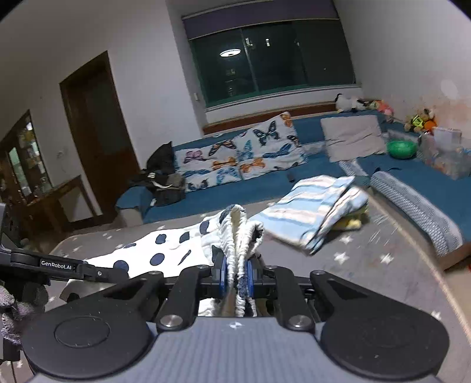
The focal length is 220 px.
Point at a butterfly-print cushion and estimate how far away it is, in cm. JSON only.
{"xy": [272, 141], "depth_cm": 180.5}
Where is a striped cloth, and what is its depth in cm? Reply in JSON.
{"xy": [301, 218], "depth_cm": 42.2}
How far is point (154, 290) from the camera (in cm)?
7.7
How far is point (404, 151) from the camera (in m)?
1.28
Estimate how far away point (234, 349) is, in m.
0.05
